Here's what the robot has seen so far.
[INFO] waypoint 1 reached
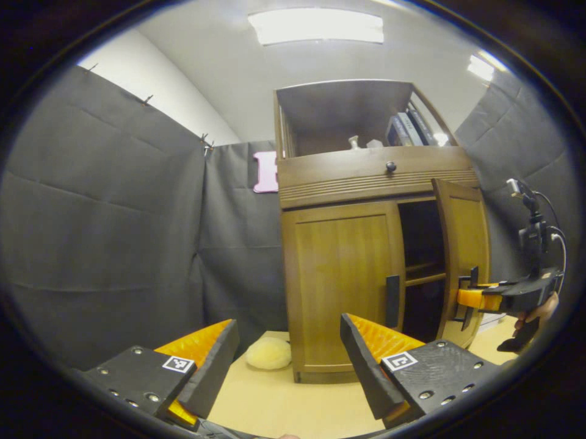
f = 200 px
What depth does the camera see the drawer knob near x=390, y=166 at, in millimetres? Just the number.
301
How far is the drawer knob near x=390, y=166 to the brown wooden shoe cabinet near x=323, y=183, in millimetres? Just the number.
127
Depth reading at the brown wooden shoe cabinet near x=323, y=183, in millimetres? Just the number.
335
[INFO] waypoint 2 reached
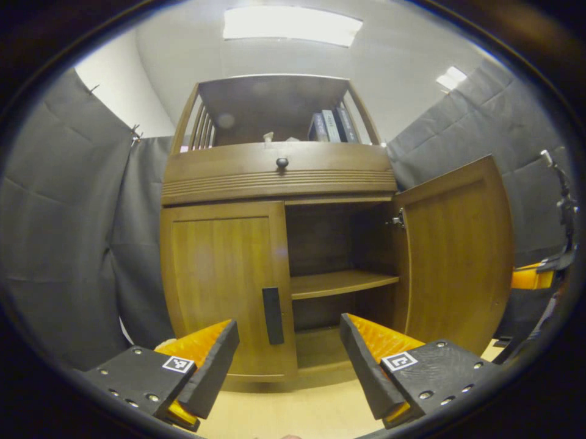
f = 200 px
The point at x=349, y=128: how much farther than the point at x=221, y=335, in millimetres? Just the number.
238
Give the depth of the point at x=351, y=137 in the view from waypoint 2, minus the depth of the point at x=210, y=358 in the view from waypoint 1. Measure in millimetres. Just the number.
264
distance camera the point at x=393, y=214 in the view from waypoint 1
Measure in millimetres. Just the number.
309
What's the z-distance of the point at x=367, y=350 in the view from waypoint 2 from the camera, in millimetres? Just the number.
76
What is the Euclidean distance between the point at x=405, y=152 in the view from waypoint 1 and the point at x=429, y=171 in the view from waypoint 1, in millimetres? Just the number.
59
